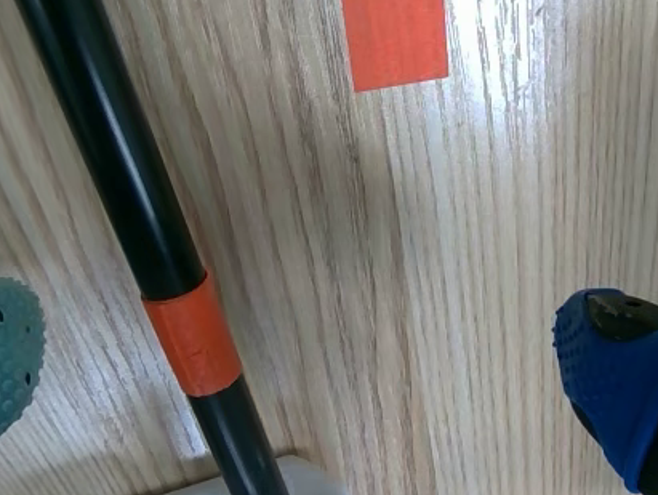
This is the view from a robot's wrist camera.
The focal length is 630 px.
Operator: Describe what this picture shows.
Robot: A black rod with an orange-red band lies over a light wood-grain surface that has an orange-red patch on it, with a textured teal fingertip at the left edge and a blue one at the right.
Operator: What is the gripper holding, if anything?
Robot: Nothing
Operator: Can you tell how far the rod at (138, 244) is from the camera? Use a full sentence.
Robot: Relative to the camera, the rod at (138, 244) sits at a depth of 105 millimetres.
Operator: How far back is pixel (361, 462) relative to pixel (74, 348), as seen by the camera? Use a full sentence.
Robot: Compared with pixel (74, 348), pixel (361, 462) is farther from the lens by 38 millimetres.
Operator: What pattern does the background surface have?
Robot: Wood grain
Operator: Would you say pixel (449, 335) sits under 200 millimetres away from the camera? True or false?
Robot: true
